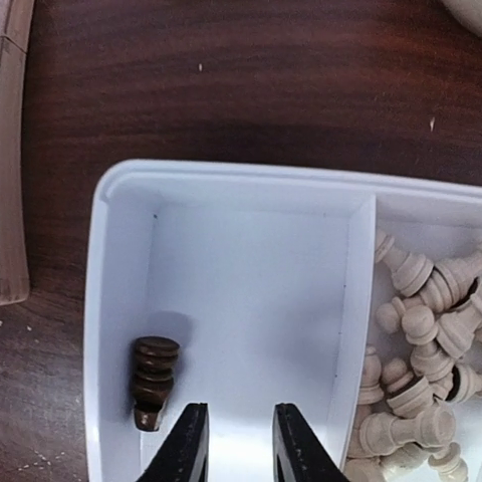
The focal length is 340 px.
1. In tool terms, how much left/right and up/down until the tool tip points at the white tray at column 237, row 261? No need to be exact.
Left 0 cm, up 3 cm.
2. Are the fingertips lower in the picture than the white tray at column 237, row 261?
Yes.
